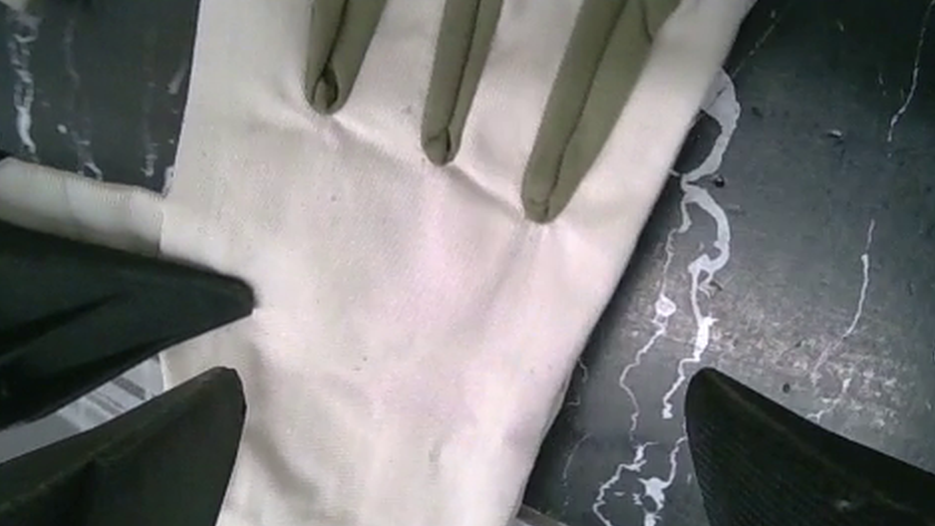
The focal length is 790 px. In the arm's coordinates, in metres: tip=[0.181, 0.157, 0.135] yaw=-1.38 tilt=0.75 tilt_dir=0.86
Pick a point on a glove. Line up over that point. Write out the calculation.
Glove: pixel (439, 118)
Going straight down, the gripper lands at: (663, 245)
Error right in the picture ≈ -0.047 m
Error up in the picture ≈ 0.044 m
Picture right, in the arm's axes = (cos(yaw), sin(yaw)) = (cos(-1.38), sin(-1.38)) = (0.190, -0.982)
Picture up, in the arm's axes = (-sin(yaw), cos(yaw)) = (0.982, 0.190)
Move = error right × picture right + error up × picture up = -0.047 × (0.190, -0.982) + 0.044 × (0.982, 0.190) = (0.034, 0.055) m
Target = tip + move = (0.181, 0.157) + (0.034, 0.055) = (0.215, 0.212) m
Distance to move = √(0.034² + 0.055²) = 0.065 m
Lined up before moving (within 0.02 m)? 0.065 ≥ 0.02, so no
